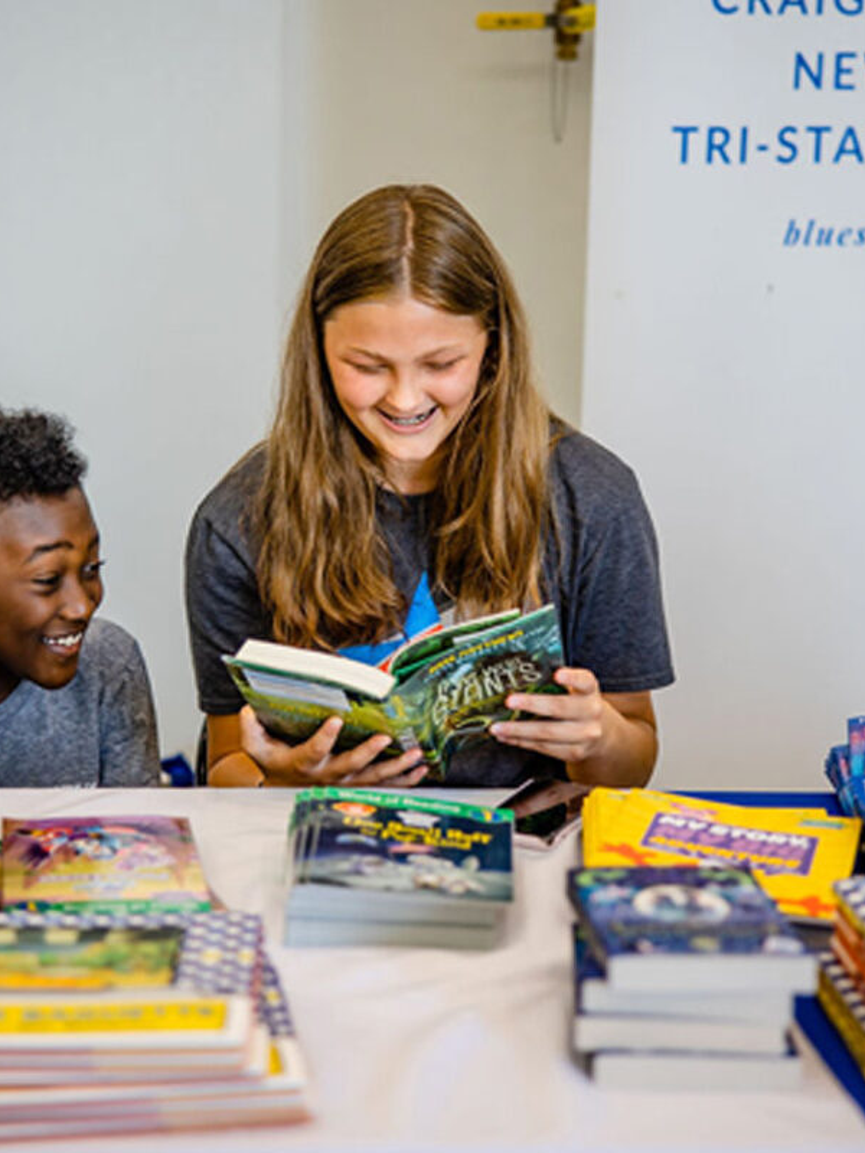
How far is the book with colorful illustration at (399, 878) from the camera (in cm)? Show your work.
Edge pixels: (288, 868), (514, 868)
Physical size ~ 20.9 cm
Size in pixels = 514 - 288 = 226 px
Focal length ~ 1520 px
Distance = focal length * physical size / size in pixels = 1520 * 20.9 / 226 = 140.6 cm
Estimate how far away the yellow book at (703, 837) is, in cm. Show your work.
Edge pixels: (582, 807), (851, 874)
Physical size ~ 28.0 cm
Size in pixels = sqrt((851 - 582)**2 + (874 - 807)**2) = 277 px
Distance = focal length * physical size / size in pixels = 1520 * 28.0 / 277 = 153.6 cm
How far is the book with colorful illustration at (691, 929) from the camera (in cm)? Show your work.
Edge pixels: (583, 933), (796, 935)
Physical size ~ 15.8 cm
Size in pixels = sqrt((796 - 583)**2 + (935 - 933)**2) = 213 px
Distance = focal length * physical size / size in pixels = 1520 * 15.8 / 213 = 112.8 cm
